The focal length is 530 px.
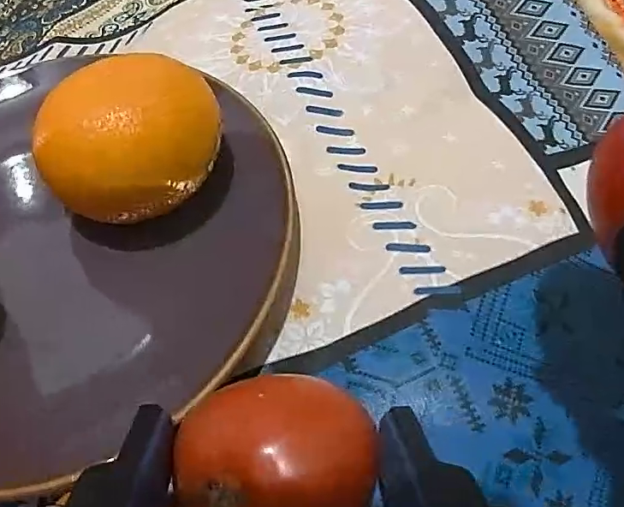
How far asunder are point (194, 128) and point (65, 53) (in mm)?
153

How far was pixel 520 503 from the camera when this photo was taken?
0.12 meters

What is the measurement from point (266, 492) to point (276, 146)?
0.399 ft

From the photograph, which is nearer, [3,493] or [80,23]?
[3,493]

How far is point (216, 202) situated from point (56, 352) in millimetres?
73

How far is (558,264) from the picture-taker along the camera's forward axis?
0.551 ft

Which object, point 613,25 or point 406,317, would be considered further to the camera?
point 613,25

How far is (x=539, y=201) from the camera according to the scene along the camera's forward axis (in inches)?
7.13

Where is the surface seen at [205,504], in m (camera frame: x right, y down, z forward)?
(-0.021, 0.052, 0.098)

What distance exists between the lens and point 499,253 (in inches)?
6.71

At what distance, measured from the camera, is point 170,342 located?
144 millimetres

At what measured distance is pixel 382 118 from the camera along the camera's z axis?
0.20m

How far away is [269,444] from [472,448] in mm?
64

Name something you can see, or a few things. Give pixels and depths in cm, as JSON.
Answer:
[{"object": "red tomato", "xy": [276, 469], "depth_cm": 9.7}, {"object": "brown plate", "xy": [123, 350], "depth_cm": 14.5}]

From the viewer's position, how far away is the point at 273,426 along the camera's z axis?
10.2 centimetres

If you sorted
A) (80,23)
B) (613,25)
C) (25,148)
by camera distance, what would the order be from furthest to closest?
(80,23)
(613,25)
(25,148)

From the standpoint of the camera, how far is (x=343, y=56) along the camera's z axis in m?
0.22

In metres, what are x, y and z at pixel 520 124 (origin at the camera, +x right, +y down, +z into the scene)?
(0.085, -0.053, 0.199)
